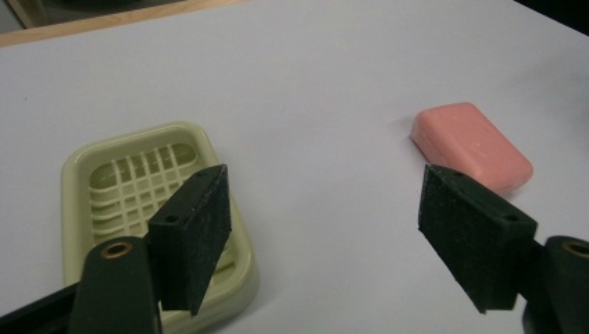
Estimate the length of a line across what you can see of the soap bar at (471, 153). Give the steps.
Actual size ≈ 8.1 cm
Opposite edges: (427, 109), (510, 192)
Size in the image = √((510 - 427)² + (192 - 109)²) = 117 px
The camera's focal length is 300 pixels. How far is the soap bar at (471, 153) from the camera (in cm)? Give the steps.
Depth = focal length · actual size / size in the image = 300 · 8.1 / 117 = 20.8 cm
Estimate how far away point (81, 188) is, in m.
0.170
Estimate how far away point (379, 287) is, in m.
0.173
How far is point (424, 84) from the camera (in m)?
0.295
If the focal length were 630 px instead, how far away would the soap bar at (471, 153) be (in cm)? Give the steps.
Depth = focal length · actual size / size in the image = 630 · 8.1 / 117 = 43.6 cm
